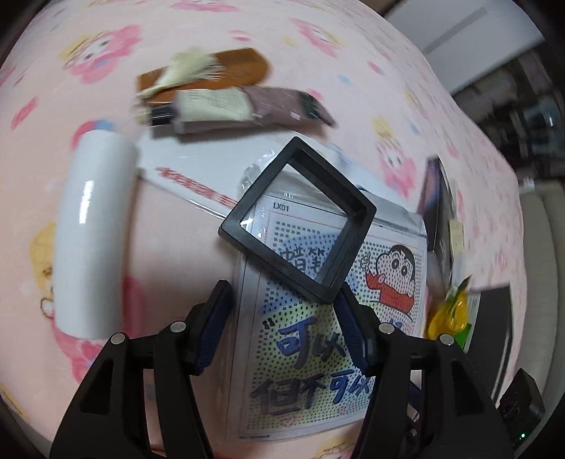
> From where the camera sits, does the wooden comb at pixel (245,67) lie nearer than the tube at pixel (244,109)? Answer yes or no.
No
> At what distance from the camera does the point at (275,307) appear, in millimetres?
109 millimetres
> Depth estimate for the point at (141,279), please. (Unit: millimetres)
95 millimetres
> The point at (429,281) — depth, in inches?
7.4 inches
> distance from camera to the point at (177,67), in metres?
0.115 metres
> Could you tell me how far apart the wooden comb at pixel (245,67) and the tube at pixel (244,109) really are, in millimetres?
64 millimetres
